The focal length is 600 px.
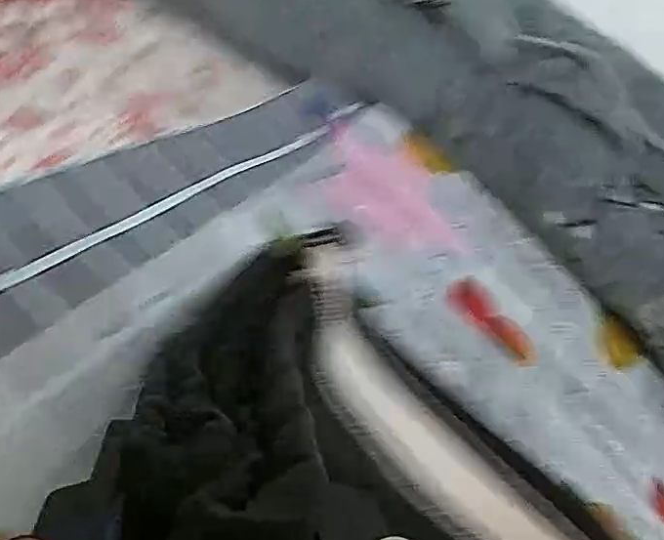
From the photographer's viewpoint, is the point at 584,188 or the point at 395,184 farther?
the point at 584,188

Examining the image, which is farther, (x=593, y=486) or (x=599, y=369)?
(x=599, y=369)

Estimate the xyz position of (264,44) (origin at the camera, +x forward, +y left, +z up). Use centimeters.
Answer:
(48.7, 5.2, 19.2)

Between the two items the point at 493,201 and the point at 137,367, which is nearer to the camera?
the point at 137,367

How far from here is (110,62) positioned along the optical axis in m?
0.349

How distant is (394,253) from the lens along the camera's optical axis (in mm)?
393

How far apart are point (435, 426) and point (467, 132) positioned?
349 millimetres

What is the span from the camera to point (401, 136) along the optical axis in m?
0.483

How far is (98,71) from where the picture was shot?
33.1 centimetres

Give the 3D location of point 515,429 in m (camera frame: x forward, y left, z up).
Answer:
(0.335, -0.110, -0.091)

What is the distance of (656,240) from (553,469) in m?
0.267

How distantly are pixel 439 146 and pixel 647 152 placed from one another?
0.706 feet

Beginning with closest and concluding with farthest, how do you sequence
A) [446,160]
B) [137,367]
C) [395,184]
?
[137,367]
[395,184]
[446,160]

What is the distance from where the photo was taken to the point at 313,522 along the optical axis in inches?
3.49

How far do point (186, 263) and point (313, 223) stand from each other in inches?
4.42

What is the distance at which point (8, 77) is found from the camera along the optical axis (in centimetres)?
27.0

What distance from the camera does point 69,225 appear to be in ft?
0.738

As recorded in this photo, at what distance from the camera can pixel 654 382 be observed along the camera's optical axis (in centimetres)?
50.3

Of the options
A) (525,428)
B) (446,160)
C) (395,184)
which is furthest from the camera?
(446,160)

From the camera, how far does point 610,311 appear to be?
515 mm

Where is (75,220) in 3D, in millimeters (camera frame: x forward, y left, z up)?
(229, 104, 21)

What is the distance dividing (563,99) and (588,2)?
0.282 m

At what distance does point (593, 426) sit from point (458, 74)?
0.319 m
